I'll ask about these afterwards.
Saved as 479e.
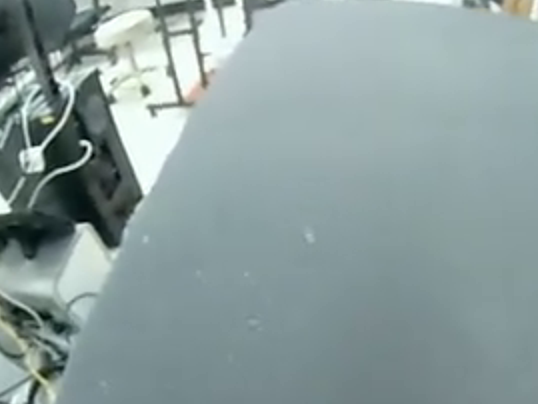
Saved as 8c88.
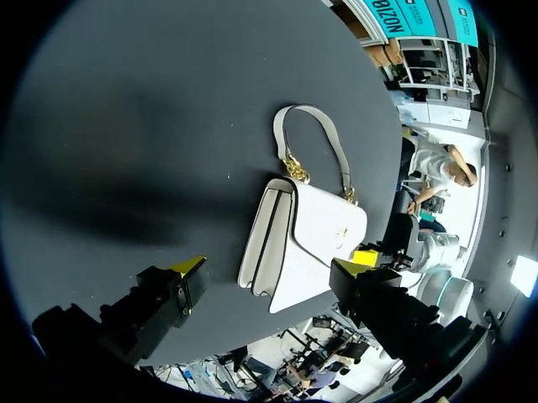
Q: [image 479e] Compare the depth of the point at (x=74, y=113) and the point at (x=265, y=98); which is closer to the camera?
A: point at (x=265, y=98)
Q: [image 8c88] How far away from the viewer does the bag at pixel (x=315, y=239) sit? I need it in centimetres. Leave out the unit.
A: 17.7
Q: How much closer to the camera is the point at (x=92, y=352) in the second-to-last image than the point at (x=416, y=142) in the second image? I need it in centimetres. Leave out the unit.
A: 87.0
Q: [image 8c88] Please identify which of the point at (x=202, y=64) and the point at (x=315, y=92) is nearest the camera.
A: point at (x=202, y=64)
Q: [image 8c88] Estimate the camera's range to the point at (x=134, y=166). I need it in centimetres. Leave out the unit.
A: 10.9
